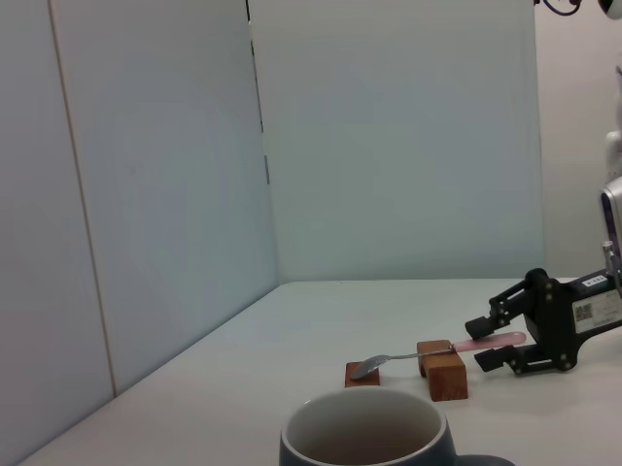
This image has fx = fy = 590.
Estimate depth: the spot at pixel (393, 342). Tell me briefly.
From the viewpoint of this photo, the spot at pixel (393, 342) is 64.0cm away.
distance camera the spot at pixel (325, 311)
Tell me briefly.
The distance between the lens and the spot at pixel (325, 311) is 78.6cm.
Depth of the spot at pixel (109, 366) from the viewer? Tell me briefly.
From the lens, the spot at pixel (109, 366) is about 58.5cm away.
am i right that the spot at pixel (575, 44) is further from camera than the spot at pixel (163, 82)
yes
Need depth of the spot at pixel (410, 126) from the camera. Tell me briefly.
The camera sees the spot at pixel (410, 126) at a depth of 85.9cm.
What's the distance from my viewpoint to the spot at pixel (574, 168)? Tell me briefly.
The spot at pixel (574, 168) has a depth from the camera of 223.5cm.
